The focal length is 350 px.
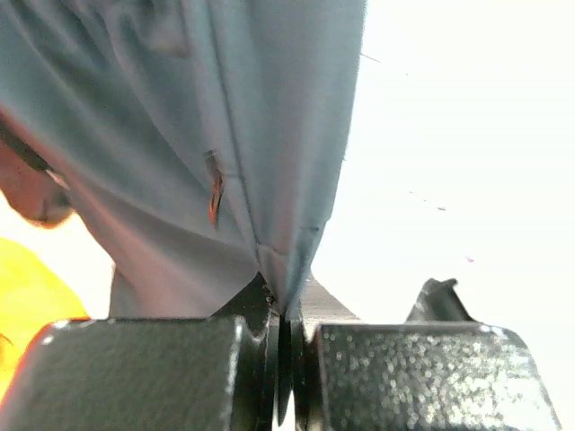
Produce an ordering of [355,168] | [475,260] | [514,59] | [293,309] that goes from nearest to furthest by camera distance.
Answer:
[293,309], [514,59], [475,260], [355,168]

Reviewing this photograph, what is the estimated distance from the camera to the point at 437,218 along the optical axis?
614 mm

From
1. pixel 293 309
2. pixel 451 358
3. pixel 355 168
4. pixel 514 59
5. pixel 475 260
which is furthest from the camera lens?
pixel 355 168

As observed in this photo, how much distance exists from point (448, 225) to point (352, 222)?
0.174 meters

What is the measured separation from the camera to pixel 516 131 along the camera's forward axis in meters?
0.537

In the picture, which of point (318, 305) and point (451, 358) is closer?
point (451, 358)

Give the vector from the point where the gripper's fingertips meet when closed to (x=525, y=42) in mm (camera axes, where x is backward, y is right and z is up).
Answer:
(-319, 321, 255)

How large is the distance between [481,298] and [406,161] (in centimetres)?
28.1

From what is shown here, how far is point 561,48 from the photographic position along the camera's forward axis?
45.2 centimetres

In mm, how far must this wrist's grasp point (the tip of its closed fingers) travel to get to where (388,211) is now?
487

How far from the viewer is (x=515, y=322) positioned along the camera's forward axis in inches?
20.23

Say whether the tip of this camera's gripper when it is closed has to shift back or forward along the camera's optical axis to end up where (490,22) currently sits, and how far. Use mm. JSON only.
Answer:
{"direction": "forward", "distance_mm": 327}

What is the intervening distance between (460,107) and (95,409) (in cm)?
63.7

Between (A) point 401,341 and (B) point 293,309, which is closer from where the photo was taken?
(A) point 401,341

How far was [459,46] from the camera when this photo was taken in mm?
513

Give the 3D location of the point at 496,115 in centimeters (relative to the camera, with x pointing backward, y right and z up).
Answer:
(-53.9, 32.2, 16.0)

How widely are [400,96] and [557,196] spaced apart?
30.1 centimetres

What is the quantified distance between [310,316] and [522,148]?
0.605 meters

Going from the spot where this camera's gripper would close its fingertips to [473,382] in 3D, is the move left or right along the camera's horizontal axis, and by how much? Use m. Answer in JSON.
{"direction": "right", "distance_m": 0.018}

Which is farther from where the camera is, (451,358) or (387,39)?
(387,39)

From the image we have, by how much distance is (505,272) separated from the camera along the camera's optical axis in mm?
566

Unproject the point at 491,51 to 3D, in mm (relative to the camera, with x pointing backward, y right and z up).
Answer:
(-494, 289, 238)

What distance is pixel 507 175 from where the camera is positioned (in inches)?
22.94

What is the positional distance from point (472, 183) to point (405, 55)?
0.254m

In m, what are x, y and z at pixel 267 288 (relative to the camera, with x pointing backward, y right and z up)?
(-0.099, -0.006, -0.020)

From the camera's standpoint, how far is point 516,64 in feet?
1.600

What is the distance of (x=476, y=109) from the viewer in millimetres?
549
